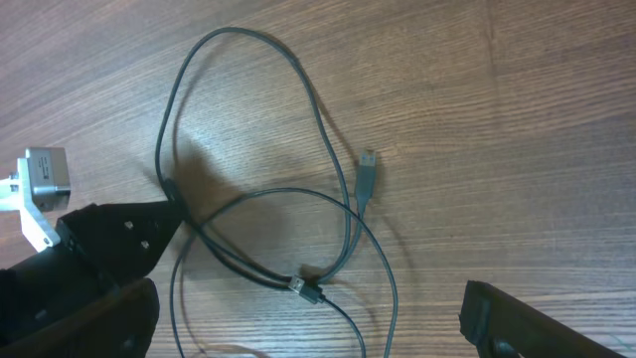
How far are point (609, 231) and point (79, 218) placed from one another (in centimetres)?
36.8

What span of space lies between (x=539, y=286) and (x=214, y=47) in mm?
334

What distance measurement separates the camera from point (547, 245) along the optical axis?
232 millimetres

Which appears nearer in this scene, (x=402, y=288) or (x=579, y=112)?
(x=579, y=112)

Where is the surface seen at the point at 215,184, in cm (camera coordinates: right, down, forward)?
(-9.7, 0.6, 31.3)

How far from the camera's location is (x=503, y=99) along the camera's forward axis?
23.0 centimetres

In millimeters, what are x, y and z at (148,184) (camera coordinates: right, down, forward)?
(-176, 7, 339)

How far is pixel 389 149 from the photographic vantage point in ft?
0.849

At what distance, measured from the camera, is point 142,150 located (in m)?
0.337

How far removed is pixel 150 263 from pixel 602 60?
0.352 meters

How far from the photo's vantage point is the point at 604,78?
210 mm

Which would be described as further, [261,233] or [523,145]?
[261,233]

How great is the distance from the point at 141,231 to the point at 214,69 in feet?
0.514

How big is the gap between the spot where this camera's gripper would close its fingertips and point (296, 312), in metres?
0.228

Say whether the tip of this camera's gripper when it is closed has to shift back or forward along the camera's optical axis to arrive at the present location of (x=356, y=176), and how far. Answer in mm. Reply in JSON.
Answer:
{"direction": "forward", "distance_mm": 175}

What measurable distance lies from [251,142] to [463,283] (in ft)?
0.704

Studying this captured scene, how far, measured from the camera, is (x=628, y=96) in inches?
8.18

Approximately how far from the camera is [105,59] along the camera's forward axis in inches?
13.28

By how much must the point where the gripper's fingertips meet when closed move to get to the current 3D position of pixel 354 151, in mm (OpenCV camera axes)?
(33, -57, 173)

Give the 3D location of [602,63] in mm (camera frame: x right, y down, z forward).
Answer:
(189, -75, 210)

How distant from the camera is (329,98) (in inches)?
10.59

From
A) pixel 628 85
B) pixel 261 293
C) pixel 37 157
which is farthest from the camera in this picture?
pixel 261 293

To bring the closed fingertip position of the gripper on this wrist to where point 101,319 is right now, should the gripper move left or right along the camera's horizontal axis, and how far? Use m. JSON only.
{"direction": "left", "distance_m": 0.046}

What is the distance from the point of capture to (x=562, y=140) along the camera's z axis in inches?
8.72

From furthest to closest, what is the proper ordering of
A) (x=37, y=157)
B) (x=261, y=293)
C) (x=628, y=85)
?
(x=261, y=293), (x=37, y=157), (x=628, y=85)

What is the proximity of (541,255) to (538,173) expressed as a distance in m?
0.060

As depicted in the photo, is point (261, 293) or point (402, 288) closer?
point (402, 288)
